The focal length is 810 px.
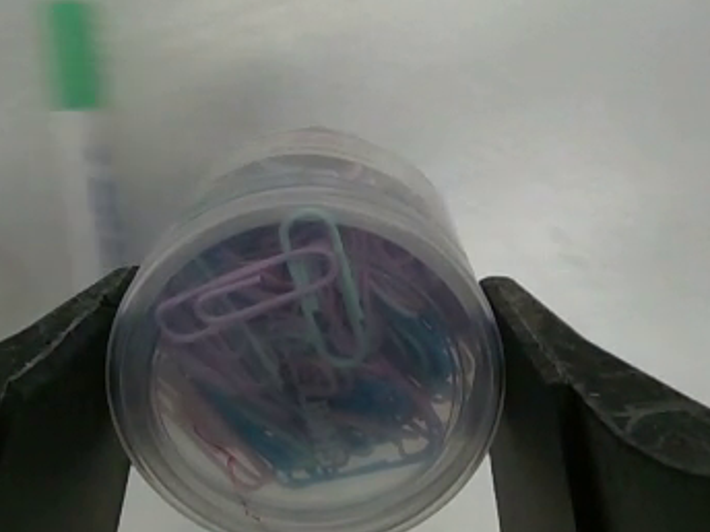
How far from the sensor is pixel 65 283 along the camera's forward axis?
241 mm

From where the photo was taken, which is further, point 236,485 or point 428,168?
point 428,168

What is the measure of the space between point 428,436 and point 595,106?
0.150 m

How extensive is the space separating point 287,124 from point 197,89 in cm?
2.8

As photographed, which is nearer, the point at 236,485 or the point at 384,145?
the point at 236,485

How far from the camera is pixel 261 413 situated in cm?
12.7

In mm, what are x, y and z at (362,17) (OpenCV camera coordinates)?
(2, -72, 231)

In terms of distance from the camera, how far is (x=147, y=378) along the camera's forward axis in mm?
122

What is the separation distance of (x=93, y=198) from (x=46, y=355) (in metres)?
0.142

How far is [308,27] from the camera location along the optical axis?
0.230 metres

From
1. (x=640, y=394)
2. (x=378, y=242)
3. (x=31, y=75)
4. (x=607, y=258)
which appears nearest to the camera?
(x=640, y=394)

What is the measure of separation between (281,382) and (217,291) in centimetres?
1.7

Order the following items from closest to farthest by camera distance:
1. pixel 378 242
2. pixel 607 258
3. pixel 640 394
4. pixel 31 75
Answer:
pixel 640 394, pixel 378 242, pixel 31 75, pixel 607 258

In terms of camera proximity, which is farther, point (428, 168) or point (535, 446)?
point (428, 168)

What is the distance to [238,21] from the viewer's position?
0.747ft

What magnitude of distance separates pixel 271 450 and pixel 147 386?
0.072ft

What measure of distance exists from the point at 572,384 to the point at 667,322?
18.8cm

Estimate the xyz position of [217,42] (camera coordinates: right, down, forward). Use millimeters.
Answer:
(-39, -65, 229)

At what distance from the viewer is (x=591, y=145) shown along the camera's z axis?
247mm

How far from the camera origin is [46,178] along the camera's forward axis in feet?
0.763

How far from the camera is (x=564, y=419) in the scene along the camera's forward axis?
0.092 meters

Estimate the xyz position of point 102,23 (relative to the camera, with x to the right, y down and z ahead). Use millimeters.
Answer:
(-72, -69, 223)

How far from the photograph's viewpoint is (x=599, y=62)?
9.51 inches
